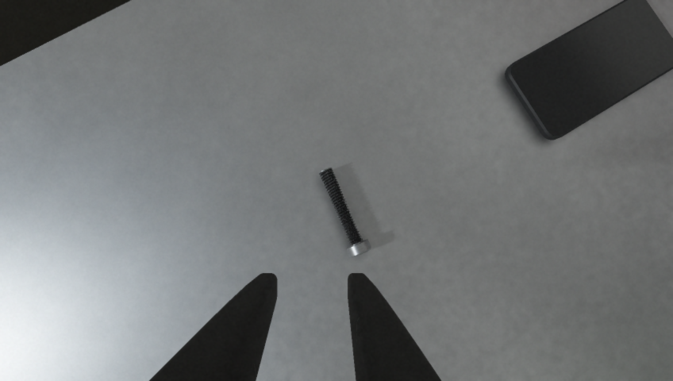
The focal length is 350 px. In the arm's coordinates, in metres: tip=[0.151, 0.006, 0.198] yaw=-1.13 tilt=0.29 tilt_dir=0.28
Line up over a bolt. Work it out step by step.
Bolt: pixel (344, 214)
Where the gripper would land: (311, 259)
Offset right in the picture ≈ 0.025 m
Offset up in the picture ≈ 0.035 m
Picture right, in the arm's axes = (cos(yaw), sin(yaw)) = (cos(-1.13), sin(-1.13)) = (0.427, -0.904)
Picture up, in the arm's axes = (-sin(yaw), cos(yaw)) = (0.904, 0.427)
Move = offset right · picture right + offset up · picture up = 0.025 · (0.427, -0.904) + 0.035 · (0.904, 0.427) = (0.042, -0.008) m
Goal = tip + move = (0.151, 0.006) + (0.042, -0.008) = (0.193, -0.002) m
Distance to move = √(0.042² + (-0.008)²) = 0.043 m
Lined up before moving (within 0.02 m)? 0.043 ≥ 0.02, so no
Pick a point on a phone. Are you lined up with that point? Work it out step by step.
Phone: pixel (591, 67)
Where the gripper would land: (311, 259)
Offset right in the picture ≈ 0.248 m
Offset up in the picture ≈ 0.168 m
Picture right, in the arm's axes = (cos(yaw), sin(yaw)) = (cos(-1.13), sin(-1.13)) = (0.427, -0.904)
Picture up, in the arm's axes = (-sin(yaw), cos(yaw)) = (0.904, 0.427)
Move = offset right · picture right + offset up · picture up = 0.248 · (0.427, -0.904) + 0.168 · (0.904, 0.427) = (0.258, -0.152) m
Goal = tip + move = (0.151, 0.006) + (0.258, -0.152) = (0.409, -0.146) m
Distance to move = √(0.258² + (-0.152)²) = 0.299 m
Lined up (within 0.02 m)? 0.299 ≥ 0.02, so no
